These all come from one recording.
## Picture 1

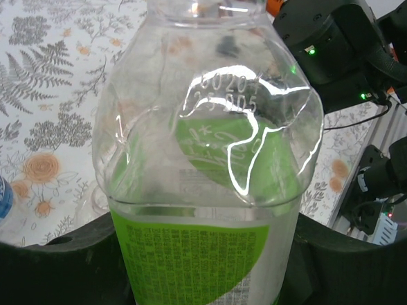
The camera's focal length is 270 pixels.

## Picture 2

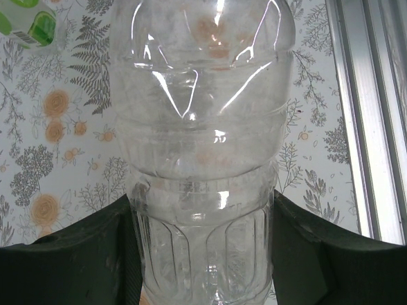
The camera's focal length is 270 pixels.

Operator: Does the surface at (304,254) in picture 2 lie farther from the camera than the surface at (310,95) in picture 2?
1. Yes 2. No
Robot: 2. No
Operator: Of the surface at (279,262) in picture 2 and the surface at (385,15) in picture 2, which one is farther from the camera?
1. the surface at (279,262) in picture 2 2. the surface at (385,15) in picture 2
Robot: 2. the surface at (385,15) in picture 2
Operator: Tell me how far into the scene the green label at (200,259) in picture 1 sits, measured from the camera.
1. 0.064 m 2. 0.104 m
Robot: 1. 0.064 m
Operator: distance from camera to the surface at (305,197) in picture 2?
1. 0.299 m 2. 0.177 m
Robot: 1. 0.299 m
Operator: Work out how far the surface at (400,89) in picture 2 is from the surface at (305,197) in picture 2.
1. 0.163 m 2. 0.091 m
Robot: 1. 0.163 m
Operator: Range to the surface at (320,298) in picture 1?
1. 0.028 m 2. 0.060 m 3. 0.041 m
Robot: 2. 0.060 m
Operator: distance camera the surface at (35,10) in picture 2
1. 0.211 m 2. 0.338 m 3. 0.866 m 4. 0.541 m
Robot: 2. 0.338 m
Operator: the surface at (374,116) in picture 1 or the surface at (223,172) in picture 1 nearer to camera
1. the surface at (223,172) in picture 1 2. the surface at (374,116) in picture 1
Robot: 1. the surface at (223,172) in picture 1
